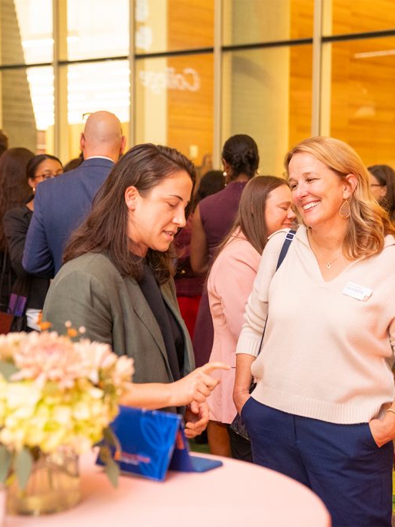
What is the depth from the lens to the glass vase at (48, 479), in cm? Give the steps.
Opposite edges: (6, 486), (81, 486)
Physical span parallel to the image plane ≈ 13.7 cm
Apparent span = 81 − 6 = 75 px
Focal length ≈ 830 px
Distance = focal length × physical span / apparent span = 830 × 13.7 / 75 = 151.6 cm
